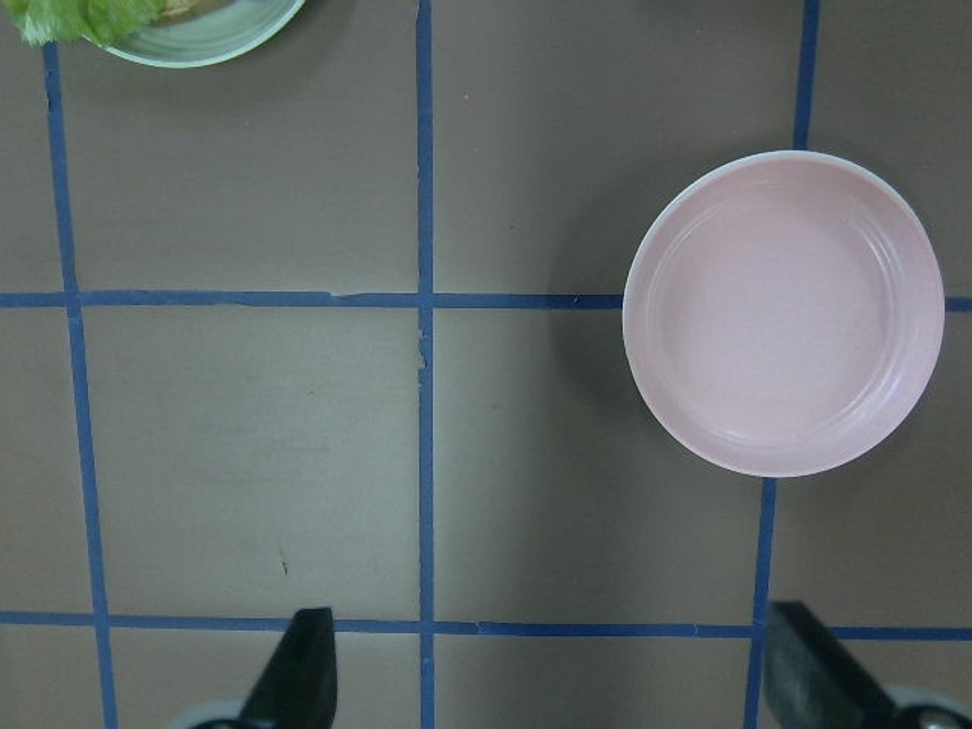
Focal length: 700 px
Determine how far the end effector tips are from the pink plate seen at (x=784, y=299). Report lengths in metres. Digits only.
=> 0.374
